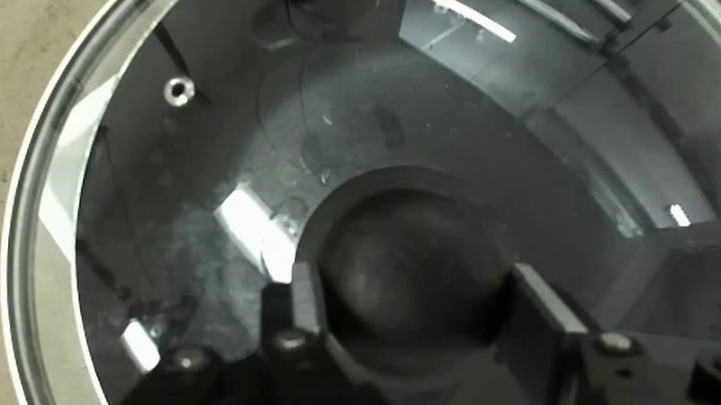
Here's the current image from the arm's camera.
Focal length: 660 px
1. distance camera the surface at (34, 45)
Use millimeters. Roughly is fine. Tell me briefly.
1090 millimeters, roughly.
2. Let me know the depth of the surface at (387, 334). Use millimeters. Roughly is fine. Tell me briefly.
Approximately 156 millimeters.
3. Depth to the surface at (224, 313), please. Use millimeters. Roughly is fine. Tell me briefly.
Looks like 209 millimeters.
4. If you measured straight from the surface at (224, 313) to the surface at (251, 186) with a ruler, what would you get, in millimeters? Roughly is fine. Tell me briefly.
Roughly 42 millimeters.
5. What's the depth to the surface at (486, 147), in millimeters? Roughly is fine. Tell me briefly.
Somewhere near 219 millimeters.
